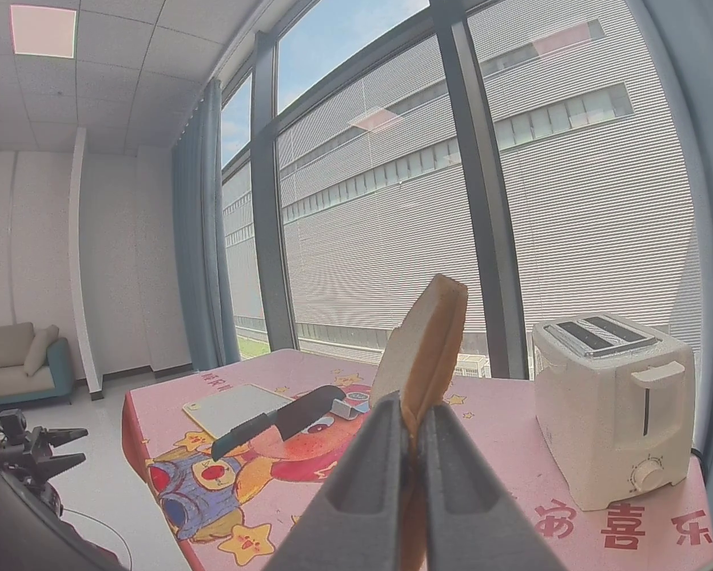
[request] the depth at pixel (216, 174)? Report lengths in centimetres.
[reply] approximately 234.7 cm
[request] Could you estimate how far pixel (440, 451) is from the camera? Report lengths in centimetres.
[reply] approximately 6.7 cm
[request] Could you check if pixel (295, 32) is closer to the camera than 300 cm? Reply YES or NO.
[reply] YES
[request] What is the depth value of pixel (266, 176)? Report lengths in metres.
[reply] approximately 1.898 m
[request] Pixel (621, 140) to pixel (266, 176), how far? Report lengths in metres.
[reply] approximately 1.930 m
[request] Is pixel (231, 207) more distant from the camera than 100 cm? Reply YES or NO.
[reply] YES
